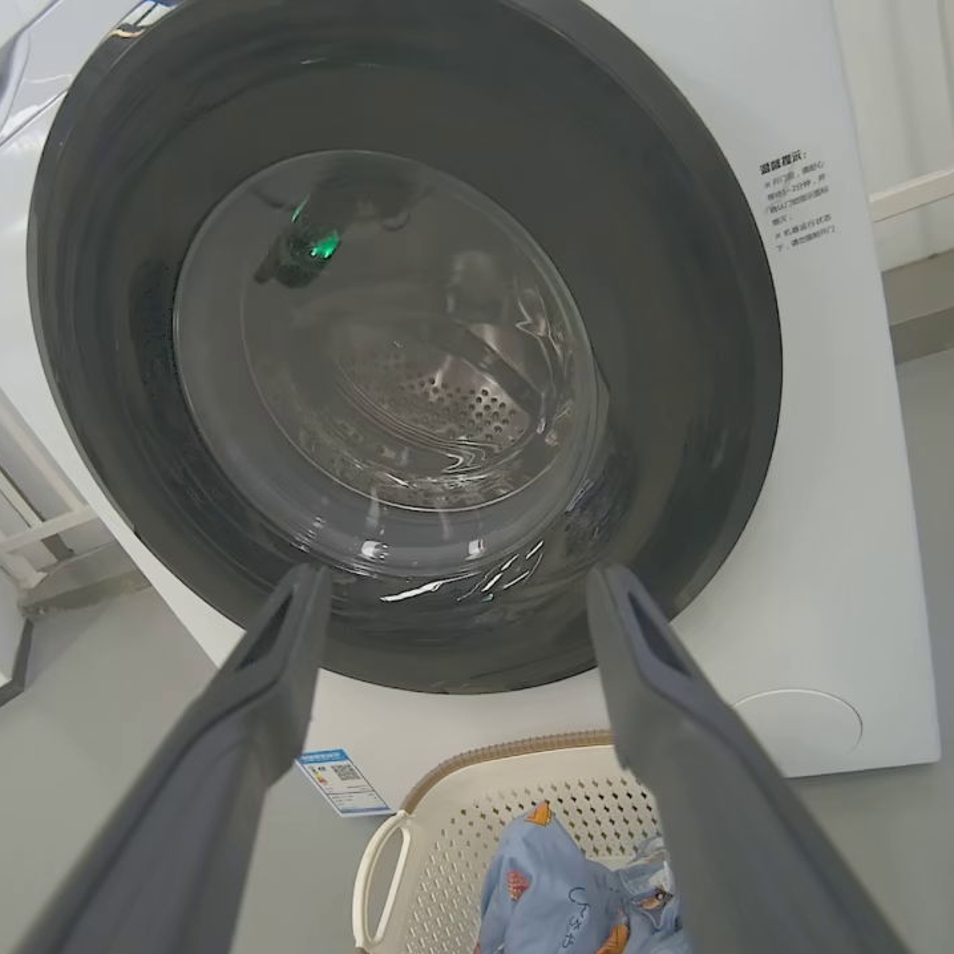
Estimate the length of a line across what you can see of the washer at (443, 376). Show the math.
Physical size: about 56.6 cm
Endpoints: (23, 414), (888, 337)
Size in pixels = sqrt((888 - 23)^2 + (414 - 337)^2) = 868 px
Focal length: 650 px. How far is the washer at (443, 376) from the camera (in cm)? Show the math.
Distance from the camera = focal length * physical size / size in pixels = 650 * 56.6 / 868 = 42.4 cm
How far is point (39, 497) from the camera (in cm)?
163.3
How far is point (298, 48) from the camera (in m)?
0.294
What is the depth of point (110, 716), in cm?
113.3
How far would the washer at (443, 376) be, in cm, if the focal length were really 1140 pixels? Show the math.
Distance from the camera = focal length * physical size / size in pixels = 1140 * 56.6 / 868 = 74.3 cm
